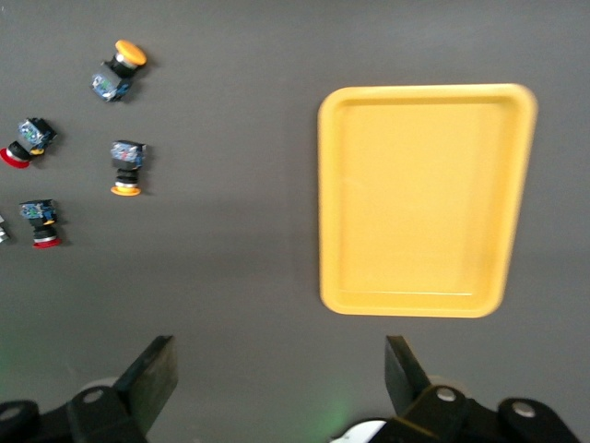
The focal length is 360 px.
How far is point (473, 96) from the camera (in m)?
0.446
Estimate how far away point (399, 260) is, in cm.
55.1
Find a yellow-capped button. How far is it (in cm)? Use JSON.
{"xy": [127, 50], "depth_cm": 46.4}
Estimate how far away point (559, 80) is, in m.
0.449
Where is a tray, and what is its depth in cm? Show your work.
Position in the image: (422, 163)
Endpoints: (427, 86), (427, 316)
Span in pixels = 316 − 86 = 230 px
True span ≈ 33.5 cm
Distance = focal length × true span / span in pixels = 360 × 33.5 / 230 = 52.4 cm
